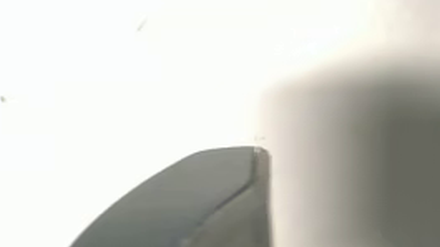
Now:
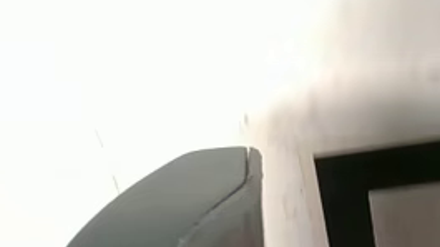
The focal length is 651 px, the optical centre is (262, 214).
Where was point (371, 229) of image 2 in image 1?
out of view
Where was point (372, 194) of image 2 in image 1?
out of view
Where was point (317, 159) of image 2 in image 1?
out of view
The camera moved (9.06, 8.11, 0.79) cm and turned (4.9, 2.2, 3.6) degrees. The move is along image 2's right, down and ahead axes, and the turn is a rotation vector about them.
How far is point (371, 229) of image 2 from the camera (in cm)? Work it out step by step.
Same point in image 1: out of view, so can't triangulate
Estimated depth ≈ 25.3 cm
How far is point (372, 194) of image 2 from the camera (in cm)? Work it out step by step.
Same point in image 1: out of view, so can't triangulate
Estimated depth ≈ 24.6 cm
